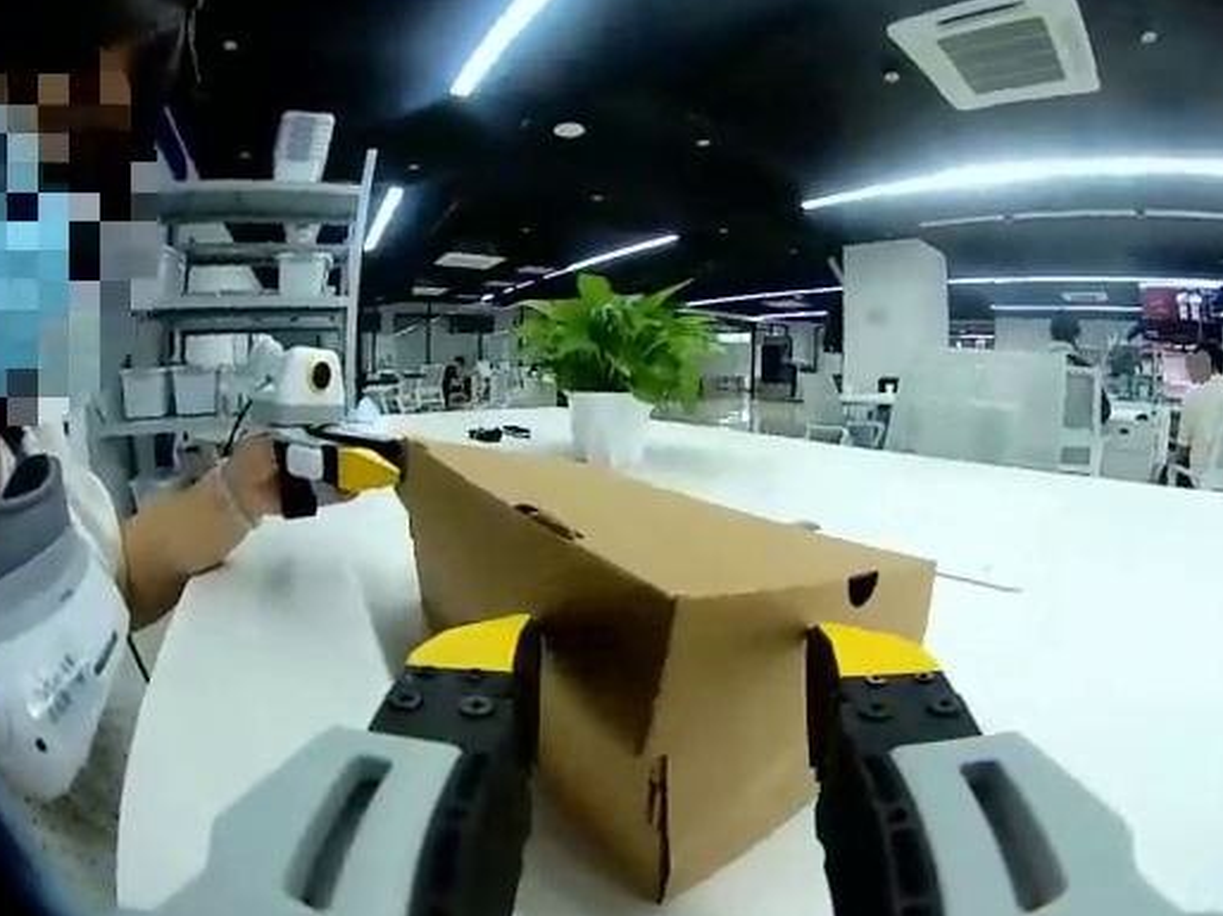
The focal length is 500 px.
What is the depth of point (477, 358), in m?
5.487
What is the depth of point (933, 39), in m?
1.561
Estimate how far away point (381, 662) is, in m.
0.234
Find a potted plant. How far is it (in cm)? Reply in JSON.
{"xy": [622, 355], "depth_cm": 83.6}
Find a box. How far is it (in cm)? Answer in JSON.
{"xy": [674, 600], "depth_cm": 9.4}
